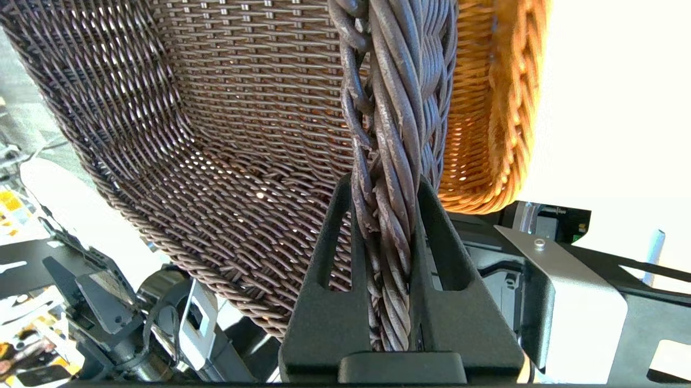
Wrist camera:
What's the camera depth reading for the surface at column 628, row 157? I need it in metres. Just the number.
0.246
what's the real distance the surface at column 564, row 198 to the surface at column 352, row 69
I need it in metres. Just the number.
0.260
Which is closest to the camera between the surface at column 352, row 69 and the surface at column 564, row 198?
surface at column 352, row 69
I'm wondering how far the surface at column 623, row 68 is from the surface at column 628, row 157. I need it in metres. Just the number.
0.065
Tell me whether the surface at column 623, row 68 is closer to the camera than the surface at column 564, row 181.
yes
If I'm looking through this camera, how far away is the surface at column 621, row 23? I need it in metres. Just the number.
0.216
